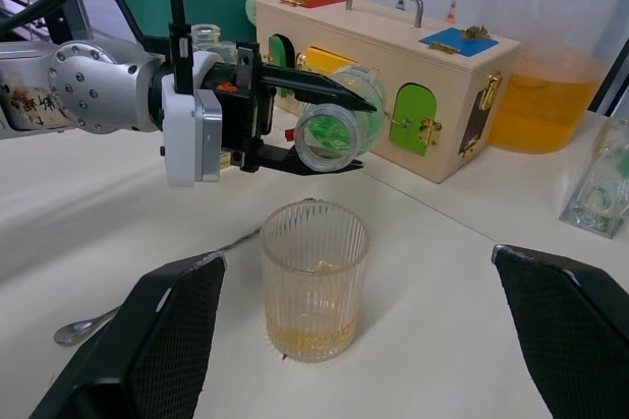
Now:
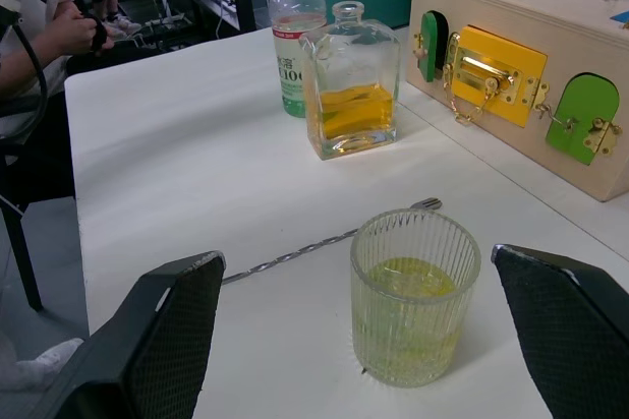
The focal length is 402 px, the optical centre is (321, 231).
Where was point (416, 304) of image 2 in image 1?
[329, 275]
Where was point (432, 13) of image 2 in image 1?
[277, 36]
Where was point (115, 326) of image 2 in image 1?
on the gripper
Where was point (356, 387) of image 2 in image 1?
[282, 373]
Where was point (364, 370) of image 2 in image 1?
[285, 356]
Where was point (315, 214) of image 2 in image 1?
[202, 227]
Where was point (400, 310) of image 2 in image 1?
[316, 284]
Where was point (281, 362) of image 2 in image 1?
hidden
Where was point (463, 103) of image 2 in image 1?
hidden
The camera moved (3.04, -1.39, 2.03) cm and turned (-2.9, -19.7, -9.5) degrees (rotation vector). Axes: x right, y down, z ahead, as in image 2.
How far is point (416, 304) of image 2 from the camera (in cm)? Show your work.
Same point in image 1: (329, 275)
Lens distortion: small
Without the rotation = (329, 275) rotated by (2.9, 19.7, 9.5) degrees = (467, 269)
Parallax in x = 467 - 416 = 51 px
Pixels from centre = 467 - 321 = 146 px
Depth = (focal length * move right - pixels from centre * move ahead) / parallax = (402 * 3.04 - 146 * 2.03) / 51 = (1222.08 - 296.38) / 51 = 925.7 / 51 = 18.2 cm
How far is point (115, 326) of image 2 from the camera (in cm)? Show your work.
Same point in image 1: it moves with the camera, so can't triangulate
Depth ≈ 6.4 cm
